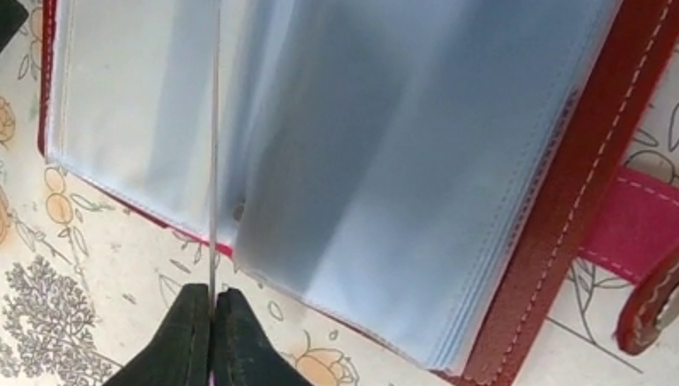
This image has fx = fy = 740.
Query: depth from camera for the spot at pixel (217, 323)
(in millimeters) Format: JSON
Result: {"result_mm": 115}
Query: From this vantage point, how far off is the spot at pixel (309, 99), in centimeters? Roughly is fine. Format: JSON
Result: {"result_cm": 18}
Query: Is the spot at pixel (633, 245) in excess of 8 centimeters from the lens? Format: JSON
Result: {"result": true}
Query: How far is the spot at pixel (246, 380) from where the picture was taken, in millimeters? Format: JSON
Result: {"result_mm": 90}
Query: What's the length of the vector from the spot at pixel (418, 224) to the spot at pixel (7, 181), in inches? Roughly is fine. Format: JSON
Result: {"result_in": 6}
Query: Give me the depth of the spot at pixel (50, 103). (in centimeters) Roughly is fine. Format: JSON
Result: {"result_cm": 22}
